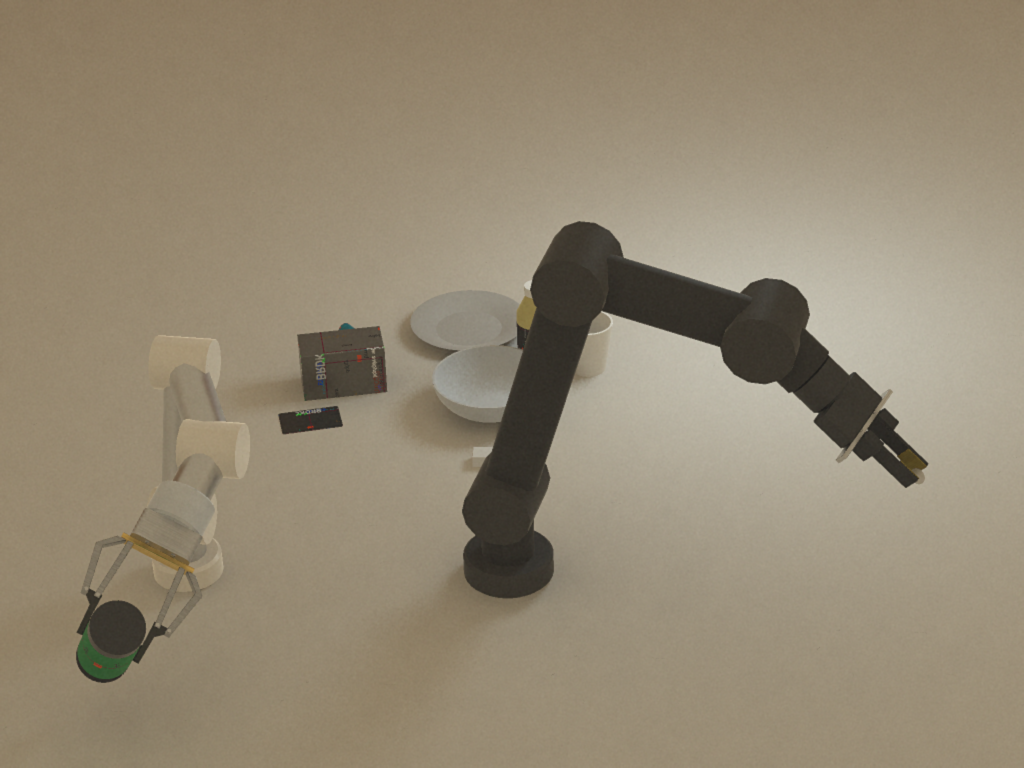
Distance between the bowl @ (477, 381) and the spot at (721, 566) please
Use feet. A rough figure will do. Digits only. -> 2
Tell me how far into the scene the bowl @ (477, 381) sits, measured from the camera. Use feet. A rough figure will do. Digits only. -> 11
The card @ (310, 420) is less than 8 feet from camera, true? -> no
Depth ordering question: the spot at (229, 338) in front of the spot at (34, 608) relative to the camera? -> no
